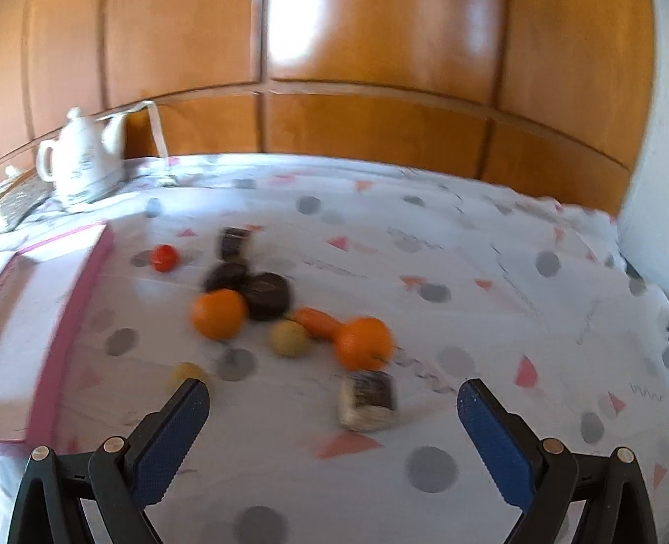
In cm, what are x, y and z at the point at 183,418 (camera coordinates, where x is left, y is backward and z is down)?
(5.1, -8.4, 4.9)

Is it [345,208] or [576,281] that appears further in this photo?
[345,208]

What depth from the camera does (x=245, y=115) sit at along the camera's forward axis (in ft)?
1.53

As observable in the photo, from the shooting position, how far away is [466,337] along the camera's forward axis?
233 millimetres

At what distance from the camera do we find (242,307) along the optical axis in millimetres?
212

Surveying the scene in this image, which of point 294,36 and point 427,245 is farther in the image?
point 294,36

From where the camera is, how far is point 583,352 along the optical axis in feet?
0.72

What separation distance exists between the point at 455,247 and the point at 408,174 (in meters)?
0.19

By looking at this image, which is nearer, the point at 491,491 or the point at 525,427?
the point at 525,427

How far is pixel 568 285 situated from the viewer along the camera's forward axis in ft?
0.91

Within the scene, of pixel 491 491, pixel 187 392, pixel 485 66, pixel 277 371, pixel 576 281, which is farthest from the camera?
pixel 485 66

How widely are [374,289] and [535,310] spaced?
6.88 inches

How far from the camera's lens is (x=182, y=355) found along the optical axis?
198mm

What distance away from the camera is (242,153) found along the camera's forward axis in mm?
501

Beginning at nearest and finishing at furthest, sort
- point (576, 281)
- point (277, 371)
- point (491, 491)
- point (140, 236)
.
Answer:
1. point (491, 491)
2. point (277, 371)
3. point (576, 281)
4. point (140, 236)

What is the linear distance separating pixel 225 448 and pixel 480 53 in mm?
582

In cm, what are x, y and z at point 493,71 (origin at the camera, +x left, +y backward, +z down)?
(-25.7, -36.5, -33.2)

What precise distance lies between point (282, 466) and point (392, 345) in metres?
0.10

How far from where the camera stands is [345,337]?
0.639ft

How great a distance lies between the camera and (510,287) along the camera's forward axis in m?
0.29

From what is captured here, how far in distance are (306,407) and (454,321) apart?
14.8 centimetres

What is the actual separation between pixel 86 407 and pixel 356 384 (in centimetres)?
19.3

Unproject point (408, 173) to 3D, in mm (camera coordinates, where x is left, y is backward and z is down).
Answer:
(-123, -479, -165)
